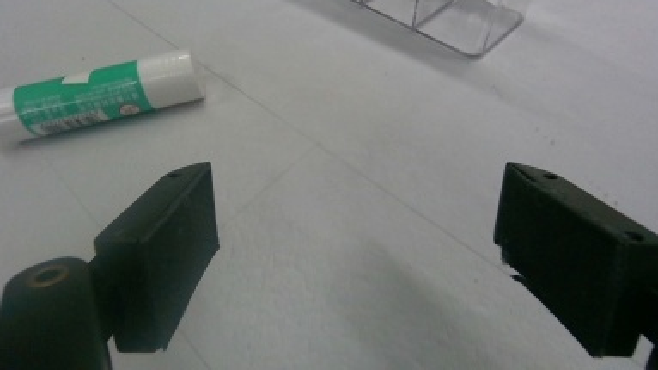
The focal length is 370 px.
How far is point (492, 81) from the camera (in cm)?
19.6
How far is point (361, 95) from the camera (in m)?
0.20
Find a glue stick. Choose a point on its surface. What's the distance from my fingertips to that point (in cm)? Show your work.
Where the fingertips would meet: at (351, 191), depth: about 11.2 cm
Glue stick: at (50, 107), depth: about 17.1 cm
Ahead = object depth - fingertip depth = 17.1 - 11.2 = 5.9 cm
Right of the fingertips: about -13.4 cm
Down from the fingertips: about -3.4 cm
Distance = sqrt(ahead^2 + right^2 + down^2) = sqrt(5.9^2 + (-13.4)^2 + (-3.4)^2) = 15.0 cm
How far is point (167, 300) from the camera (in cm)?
7.1
